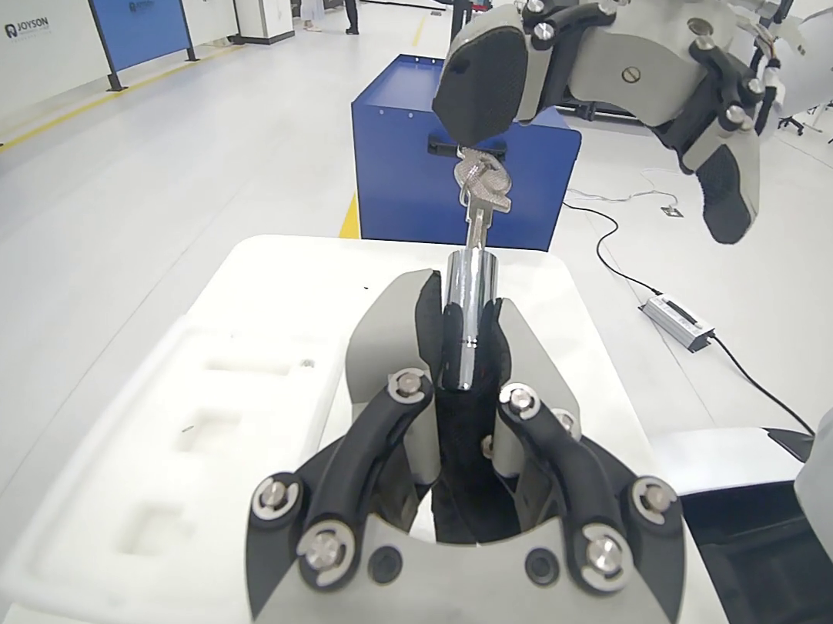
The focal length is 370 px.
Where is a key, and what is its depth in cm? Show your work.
Pixel: (483, 180)
Endpoints: (460, 200), (507, 192)
Size in the image = √((507 - 460)² + (200 - 192)²) = 48 px
True size ≈ 1.9 cm
Distance = focal length · true size / size in the image = 370 · 1.9 / 48 = 14.6 cm
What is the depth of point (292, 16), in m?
5.366
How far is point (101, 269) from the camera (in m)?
1.374
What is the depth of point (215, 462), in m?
0.328
